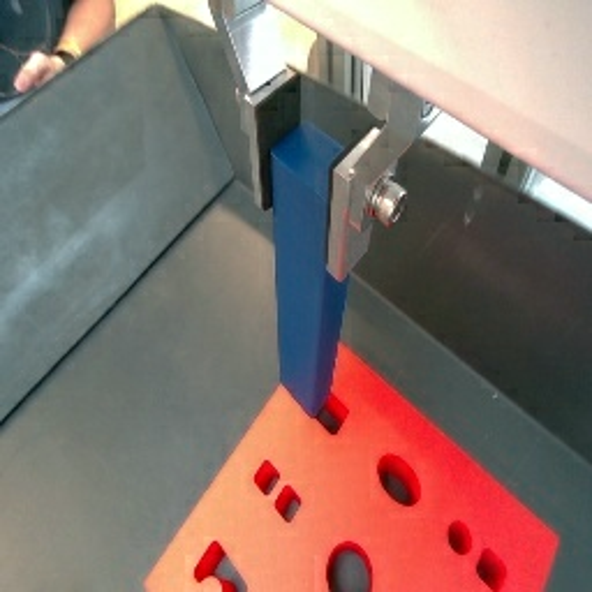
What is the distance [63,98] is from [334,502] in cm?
47.5

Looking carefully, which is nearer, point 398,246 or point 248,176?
point 398,246

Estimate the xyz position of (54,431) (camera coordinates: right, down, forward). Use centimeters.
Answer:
(-26.7, 11.5, 40.6)

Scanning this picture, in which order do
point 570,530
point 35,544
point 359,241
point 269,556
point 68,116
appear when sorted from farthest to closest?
1. point 68,116
2. point 35,544
3. point 570,530
4. point 269,556
5. point 359,241

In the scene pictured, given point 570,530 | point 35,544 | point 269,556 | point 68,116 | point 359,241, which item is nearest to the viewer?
point 359,241

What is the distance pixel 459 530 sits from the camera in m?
0.283

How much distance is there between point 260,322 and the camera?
43.4 cm

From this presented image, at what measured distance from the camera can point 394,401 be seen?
0.325m

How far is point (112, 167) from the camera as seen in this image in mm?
471

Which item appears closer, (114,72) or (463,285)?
(463,285)

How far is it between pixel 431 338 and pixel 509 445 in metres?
0.106

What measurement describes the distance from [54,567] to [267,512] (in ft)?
0.730

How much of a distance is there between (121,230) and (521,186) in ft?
1.471

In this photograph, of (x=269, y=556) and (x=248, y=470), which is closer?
(x=269, y=556)

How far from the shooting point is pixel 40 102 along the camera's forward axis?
1.439 feet

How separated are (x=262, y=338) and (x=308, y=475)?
0.148 m

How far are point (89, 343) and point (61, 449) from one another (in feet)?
0.327

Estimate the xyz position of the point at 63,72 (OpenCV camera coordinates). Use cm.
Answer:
(-28.5, -21.1, 45.1)

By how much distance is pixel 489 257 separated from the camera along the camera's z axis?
315mm

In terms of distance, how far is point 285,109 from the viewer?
129 mm

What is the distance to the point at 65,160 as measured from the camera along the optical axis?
0.449 meters

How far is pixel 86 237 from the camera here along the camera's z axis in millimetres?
457

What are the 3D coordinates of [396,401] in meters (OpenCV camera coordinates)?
(0.097, 0.071, 0.325)
